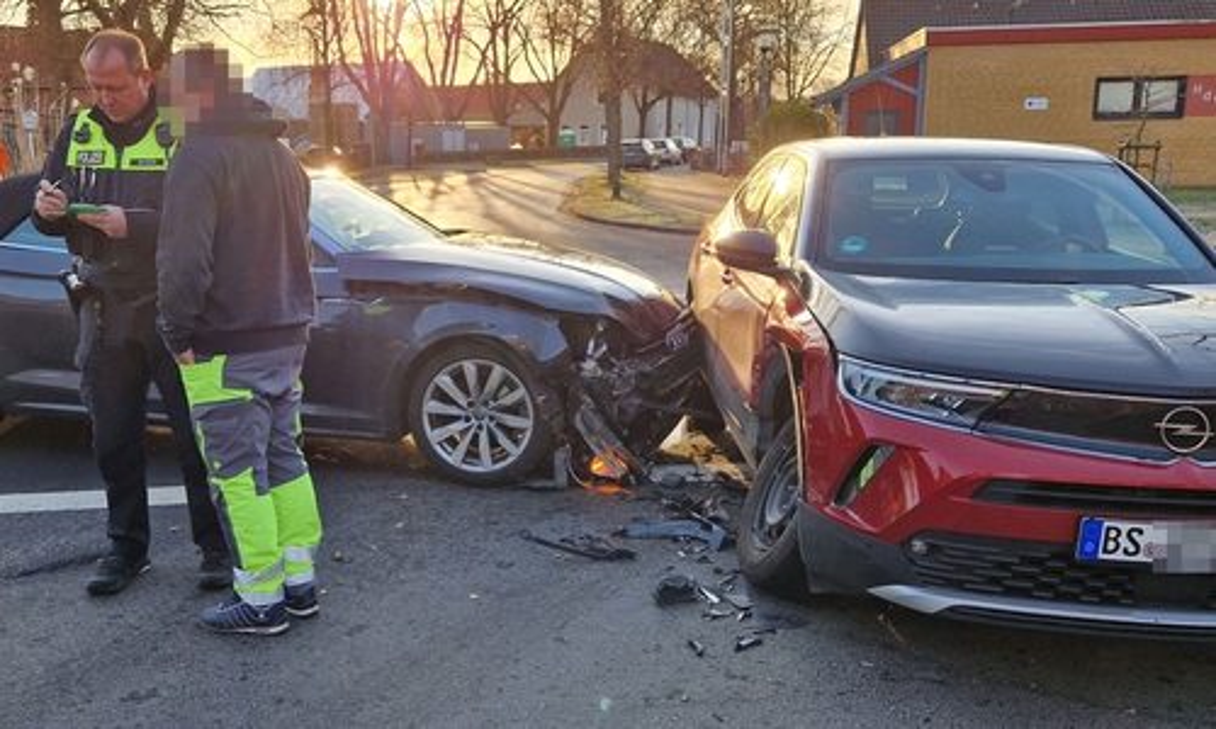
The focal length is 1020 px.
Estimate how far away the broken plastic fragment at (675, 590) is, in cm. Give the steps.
Opposite edges: (652, 593), (697, 585)
True size ≈ 16.5 cm
Size in pixels = √((697 - 652)² + (593 - 585)²) = 46 px
Depth = focal length · true size / size in pixels = 1020 · 16.5 / 46 = 365.9 cm
